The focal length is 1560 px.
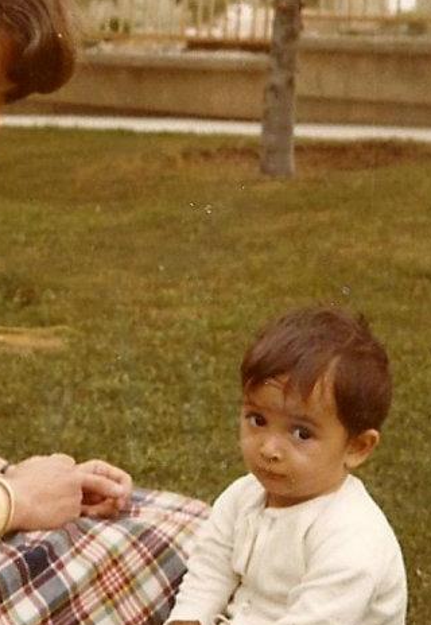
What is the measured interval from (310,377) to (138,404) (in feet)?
6.20

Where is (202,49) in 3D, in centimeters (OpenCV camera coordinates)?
(-8, -176, 1033)

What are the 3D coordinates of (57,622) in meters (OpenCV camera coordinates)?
(-0.22, 0.43, 2.16)

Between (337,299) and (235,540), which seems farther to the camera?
(337,299)

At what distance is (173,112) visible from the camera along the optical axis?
1006 centimetres

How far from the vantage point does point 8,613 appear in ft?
6.91

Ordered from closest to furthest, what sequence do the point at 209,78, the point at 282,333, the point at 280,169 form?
the point at 282,333, the point at 280,169, the point at 209,78

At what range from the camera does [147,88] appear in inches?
399

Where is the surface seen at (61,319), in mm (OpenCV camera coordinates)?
(-481, 23, 4852)

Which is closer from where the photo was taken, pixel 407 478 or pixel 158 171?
pixel 407 478

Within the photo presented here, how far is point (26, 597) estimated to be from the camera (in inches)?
83.6

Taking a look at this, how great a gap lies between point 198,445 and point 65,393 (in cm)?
54

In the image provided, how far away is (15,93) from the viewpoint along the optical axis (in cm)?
206

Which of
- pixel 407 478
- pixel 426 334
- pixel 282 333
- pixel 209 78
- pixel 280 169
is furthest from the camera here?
pixel 209 78

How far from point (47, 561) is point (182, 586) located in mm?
209

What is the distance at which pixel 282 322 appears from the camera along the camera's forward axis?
211 cm

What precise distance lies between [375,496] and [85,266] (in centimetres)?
254

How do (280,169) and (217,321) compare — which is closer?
(217,321)

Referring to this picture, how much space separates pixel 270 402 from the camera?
208cm

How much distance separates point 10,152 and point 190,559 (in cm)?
630

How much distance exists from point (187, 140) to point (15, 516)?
6.61 meters

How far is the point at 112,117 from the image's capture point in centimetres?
1014

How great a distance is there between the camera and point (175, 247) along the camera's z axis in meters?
5.96
